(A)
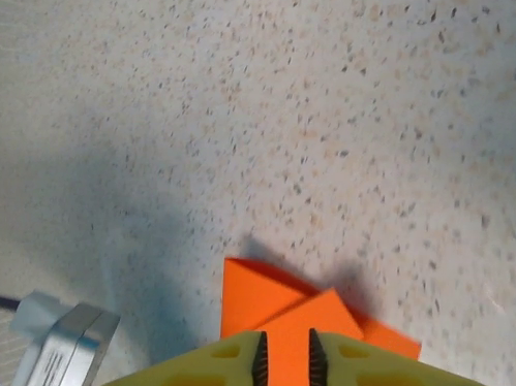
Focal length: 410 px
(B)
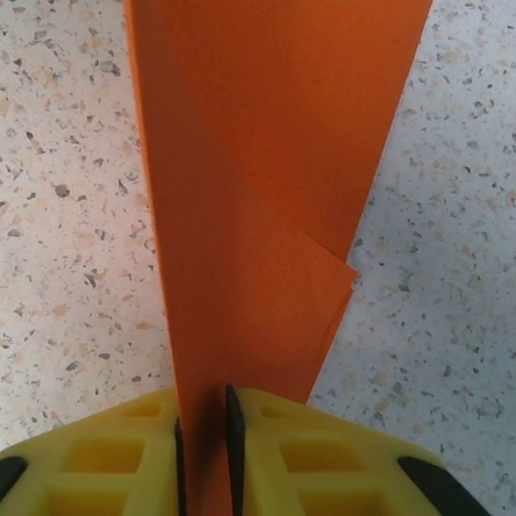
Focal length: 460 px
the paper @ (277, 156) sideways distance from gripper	1.9 centimetres to the right
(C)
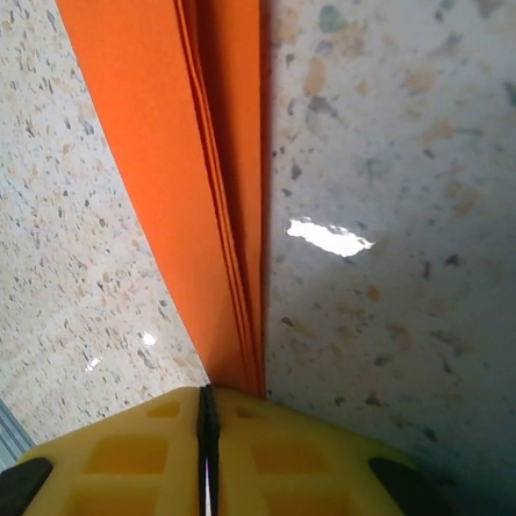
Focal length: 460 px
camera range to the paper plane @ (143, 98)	7.5 centimetres
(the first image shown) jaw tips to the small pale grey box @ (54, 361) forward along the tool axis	6.0 centimetres
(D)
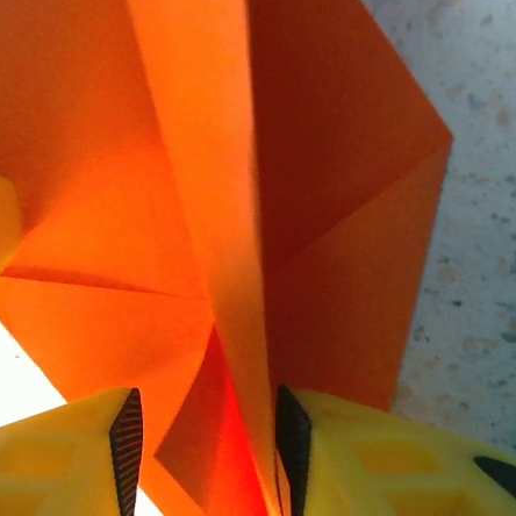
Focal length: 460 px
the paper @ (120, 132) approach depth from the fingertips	3.1 centimetres
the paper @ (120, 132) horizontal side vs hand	left
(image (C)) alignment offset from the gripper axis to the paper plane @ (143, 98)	1.1 centimetres to the left / 6.0 centimetres up
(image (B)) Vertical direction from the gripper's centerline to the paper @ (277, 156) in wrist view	up
